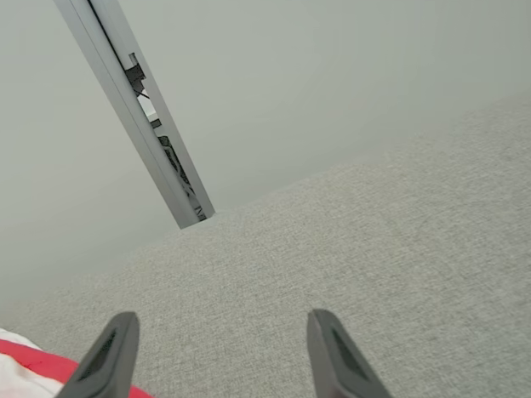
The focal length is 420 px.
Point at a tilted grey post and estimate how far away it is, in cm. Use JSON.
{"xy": [122, 91], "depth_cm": 56.7}
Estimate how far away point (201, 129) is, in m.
0.594
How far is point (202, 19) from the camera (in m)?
0.524
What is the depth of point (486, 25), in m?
0.531
